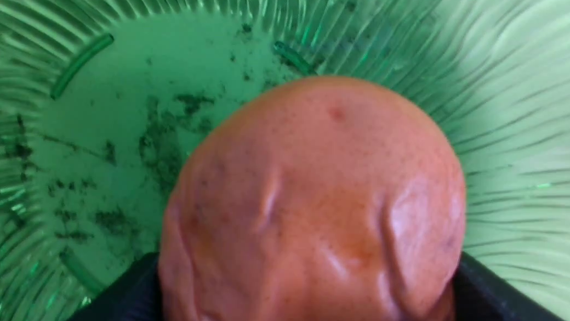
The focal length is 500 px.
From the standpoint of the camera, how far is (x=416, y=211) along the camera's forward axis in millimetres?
88

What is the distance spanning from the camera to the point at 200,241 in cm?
8.9

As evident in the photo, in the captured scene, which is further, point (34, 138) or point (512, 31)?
point (34, 138)

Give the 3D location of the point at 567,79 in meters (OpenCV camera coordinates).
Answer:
(0.077, -0.022, 0.135)

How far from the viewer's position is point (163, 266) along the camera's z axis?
0.10 meters

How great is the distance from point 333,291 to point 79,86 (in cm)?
11.4

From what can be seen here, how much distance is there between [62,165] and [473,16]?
0.13m

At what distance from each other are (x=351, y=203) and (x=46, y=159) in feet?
0.39

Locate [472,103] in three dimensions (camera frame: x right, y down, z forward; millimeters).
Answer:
(57, -17, 151)

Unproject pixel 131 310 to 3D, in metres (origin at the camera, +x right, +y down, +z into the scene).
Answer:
(-0.028, 0.027, 0.091)

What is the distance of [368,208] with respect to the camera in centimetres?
8.5

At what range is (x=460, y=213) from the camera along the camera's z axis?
0.10m

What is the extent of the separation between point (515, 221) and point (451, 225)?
0.236ft

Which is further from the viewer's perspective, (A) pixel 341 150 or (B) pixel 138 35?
(B) pixel 138 35

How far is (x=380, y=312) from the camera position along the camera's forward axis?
0.276ft

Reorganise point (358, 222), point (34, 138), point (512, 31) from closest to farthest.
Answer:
point (358, 222)
point (512, 31)
point (34, 138)

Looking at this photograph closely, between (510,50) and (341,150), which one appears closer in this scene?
(341,150)

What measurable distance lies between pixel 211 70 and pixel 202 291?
0.09m

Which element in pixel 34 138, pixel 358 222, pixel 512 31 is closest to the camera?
pixel 358 222

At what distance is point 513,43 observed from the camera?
140mm

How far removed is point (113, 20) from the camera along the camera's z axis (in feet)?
0.51

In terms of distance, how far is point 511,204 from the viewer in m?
0.15
